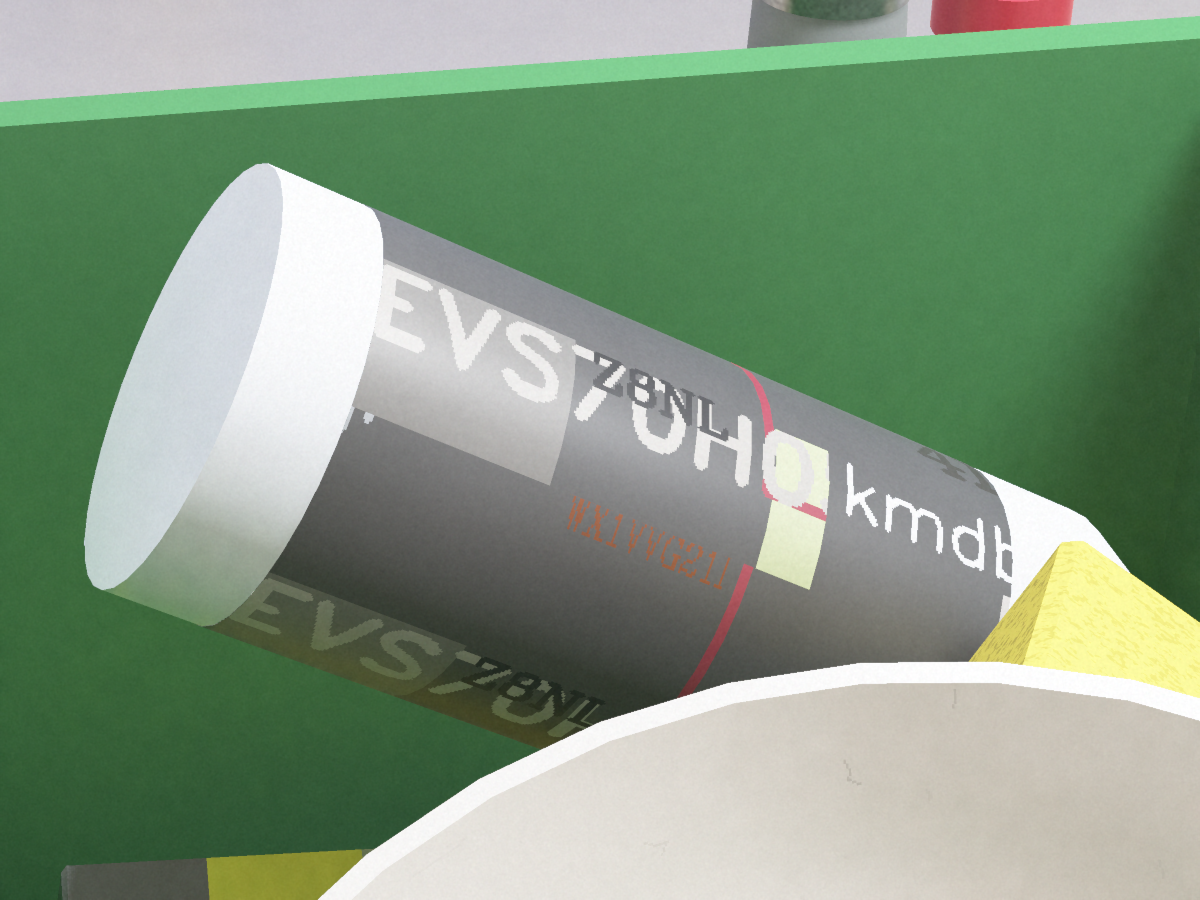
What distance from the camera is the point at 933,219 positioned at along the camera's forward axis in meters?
0.52

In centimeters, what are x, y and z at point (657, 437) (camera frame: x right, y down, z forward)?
(0.8, -0.2, 39.9)

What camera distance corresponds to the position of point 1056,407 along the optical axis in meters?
0.55

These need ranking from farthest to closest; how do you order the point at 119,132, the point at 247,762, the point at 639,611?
the point at 247,762
the point at 119,132
the point at 639,611

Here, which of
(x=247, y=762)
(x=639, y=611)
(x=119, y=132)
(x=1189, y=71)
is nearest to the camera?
(x=639, y=611)

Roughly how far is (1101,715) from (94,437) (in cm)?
21.7

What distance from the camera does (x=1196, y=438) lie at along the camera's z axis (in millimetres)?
549

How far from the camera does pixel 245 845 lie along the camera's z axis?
0.56m

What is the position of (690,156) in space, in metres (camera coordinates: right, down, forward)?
(0.015, -0.050, 0.498)

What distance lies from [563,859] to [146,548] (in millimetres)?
76

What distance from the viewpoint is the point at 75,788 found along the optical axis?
0.54 m

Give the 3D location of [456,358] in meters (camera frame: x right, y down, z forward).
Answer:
(-0.019, -0.012, 0.387)

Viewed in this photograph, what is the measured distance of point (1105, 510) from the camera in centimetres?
56.1

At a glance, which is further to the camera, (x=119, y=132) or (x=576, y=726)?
(x=119, y=132)

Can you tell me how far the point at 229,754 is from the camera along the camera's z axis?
54.4cm

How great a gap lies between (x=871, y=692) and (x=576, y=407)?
0.224 feet

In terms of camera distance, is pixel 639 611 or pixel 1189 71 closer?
pixel 639 611

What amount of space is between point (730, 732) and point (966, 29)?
30.0 cm

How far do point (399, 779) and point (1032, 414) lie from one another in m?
0.14

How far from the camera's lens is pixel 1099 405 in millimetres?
547

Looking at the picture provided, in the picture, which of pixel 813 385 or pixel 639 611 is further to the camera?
pixel 813 385

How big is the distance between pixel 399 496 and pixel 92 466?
13.6 cm

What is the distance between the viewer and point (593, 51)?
301.2cm
